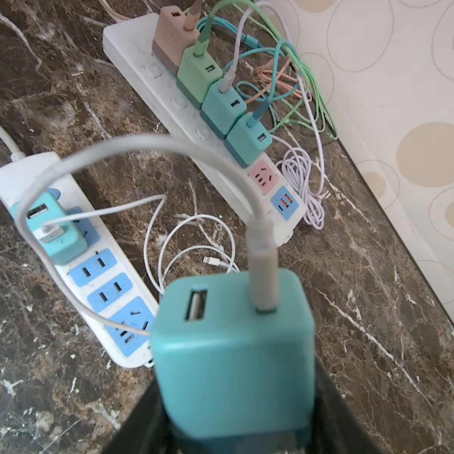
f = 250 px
the teal plug at column 223, row 106 width (real): 0.043 m
the long white power strip at column 127, row 36 observed depth: 0.280 m
